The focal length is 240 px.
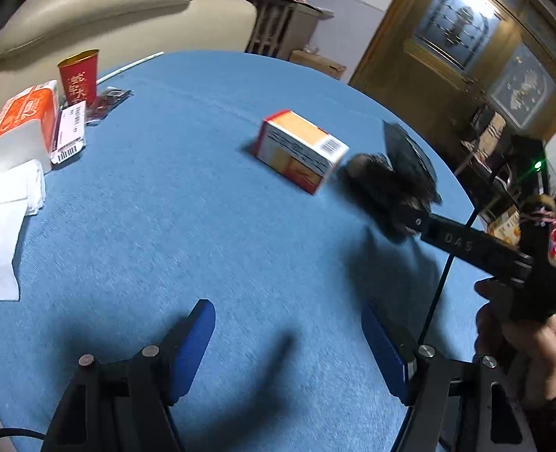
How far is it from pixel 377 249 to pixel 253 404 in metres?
0.179

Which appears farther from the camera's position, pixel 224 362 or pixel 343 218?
pixel 343 218

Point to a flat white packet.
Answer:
(70, 134)

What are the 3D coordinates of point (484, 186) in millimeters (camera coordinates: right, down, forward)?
(2268, -487, 1882)

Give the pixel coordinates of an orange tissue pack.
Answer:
[18, 123]

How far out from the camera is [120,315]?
0.407ft

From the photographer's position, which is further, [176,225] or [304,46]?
[304,46]

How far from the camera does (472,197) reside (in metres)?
2.007

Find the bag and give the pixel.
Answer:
(395, 186)

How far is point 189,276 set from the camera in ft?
0.512

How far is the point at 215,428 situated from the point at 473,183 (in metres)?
3.034

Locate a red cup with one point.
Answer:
[78, 75]

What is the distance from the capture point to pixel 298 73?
0.495m

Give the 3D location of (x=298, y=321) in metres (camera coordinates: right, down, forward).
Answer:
(0.014, 0.067, 0.159)

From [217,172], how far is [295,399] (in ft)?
0.661

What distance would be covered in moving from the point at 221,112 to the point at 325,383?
32.4cm

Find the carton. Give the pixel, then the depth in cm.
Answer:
(300,155), 21.9 cm

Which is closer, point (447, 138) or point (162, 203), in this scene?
point (162, 203)

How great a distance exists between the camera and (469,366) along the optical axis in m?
0.055

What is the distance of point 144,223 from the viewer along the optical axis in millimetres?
169

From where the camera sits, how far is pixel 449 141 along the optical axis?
6.645 ft

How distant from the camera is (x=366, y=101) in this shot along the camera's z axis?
0.518 m
